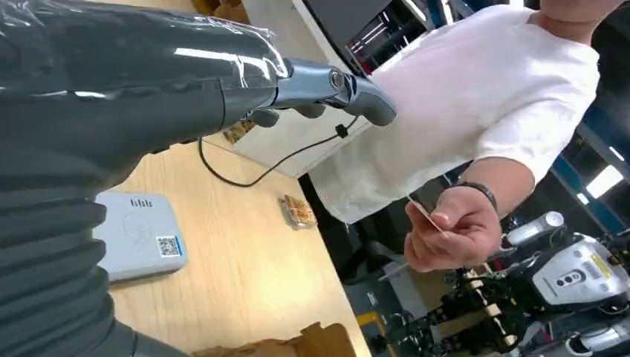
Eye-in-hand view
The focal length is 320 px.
Work out how far the point at (508, 90) is from the camera's viewpoint. Report lengths in cm. Answer in a sentence.
The camera sees the point at (508, 90) at a depth of 62.1 centimeters.
Depth to the point at (516, 88), please. Report lengths in cm. Tell me briefly.
The scene depth at the point at (516, 88) is 61.6 centimeters.
How far off is the point at (466, 130) from whoever took this picture? Report lengths in cm. Answer in a sentence.
The point at (466, 130) appears at a camera distance of 66.4 centimeters.
please estimate depth for the point at (550, 59)
Report lengths in cm. Answer in a sentence.
Seen from the camera, the point at (550, 59) lies at a depth of 60.6 centimeters.
Distance, the point at (550, 59) to the point at (466, 130)? Report lengths in cm. Answer in a sentence.
A string stretched from the point at (550, 59) to the point at (466, 130) would measure 19.3 centimeters.
How far back from the lens is the point at (558, 79)? Report lengths in cm. Answer in a sentence.
From where the picture was taken, the point at (558, 79) is about 58.7 centimeters away.
The point at (576, 93): less than 20 centimeters from camera?
No.
